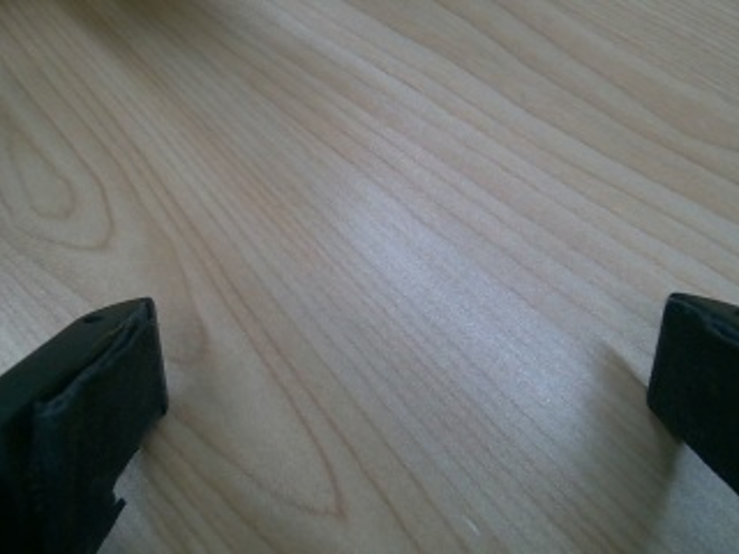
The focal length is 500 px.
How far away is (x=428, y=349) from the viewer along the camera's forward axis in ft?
0.329

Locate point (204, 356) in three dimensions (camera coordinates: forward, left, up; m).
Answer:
(0.099, 0.033, -0.016)

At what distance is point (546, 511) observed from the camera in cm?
8.7

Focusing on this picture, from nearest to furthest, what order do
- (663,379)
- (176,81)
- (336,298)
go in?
(663,379)
(336,298)
(176,81)

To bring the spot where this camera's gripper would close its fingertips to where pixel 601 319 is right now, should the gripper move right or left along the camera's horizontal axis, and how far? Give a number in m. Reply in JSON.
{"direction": "right", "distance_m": 0.041}

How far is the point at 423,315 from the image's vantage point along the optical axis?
0.341ft

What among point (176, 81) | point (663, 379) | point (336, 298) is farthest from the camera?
point (176, 81)

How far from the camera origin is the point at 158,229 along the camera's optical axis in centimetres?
11.2

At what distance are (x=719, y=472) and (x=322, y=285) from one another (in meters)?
0.074

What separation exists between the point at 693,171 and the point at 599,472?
78 mm

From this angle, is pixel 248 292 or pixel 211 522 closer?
pixel 211 522

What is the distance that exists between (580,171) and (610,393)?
0.054 meters

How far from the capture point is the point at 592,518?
0.285 feet

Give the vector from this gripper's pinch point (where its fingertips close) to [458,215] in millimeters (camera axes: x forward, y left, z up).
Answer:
(3, -14, 20)

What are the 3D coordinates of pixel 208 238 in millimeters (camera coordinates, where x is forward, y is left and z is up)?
(111, 36, 8)

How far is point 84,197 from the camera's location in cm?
11.6

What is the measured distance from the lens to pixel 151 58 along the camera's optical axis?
137mm

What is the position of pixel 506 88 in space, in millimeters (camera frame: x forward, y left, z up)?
(134, -37, 50)

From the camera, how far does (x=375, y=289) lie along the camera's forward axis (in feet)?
0.349

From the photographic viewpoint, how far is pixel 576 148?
0.125 metres

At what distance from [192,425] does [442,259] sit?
0.060 meters

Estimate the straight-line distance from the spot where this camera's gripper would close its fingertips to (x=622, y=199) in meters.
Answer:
0.058

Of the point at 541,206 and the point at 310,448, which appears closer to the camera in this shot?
the point at 310,448

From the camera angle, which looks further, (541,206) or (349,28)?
(349,28)

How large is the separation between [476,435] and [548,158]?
0.229 feet

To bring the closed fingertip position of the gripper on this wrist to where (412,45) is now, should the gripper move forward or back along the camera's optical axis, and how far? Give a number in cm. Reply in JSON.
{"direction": "forward", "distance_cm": 2.9}
